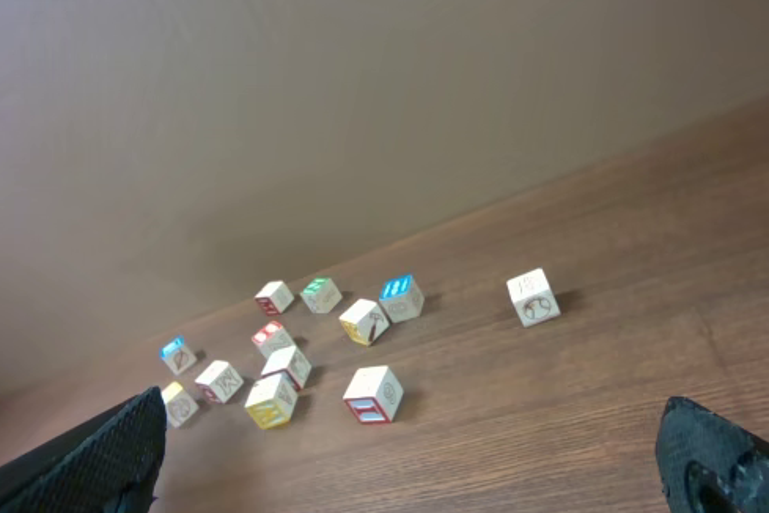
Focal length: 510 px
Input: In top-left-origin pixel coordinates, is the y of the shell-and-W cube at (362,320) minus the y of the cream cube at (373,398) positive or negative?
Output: Negative.
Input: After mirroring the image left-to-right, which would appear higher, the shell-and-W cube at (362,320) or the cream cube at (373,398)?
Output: The shell-and-W cube.
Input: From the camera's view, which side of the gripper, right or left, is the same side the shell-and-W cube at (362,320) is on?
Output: Left.
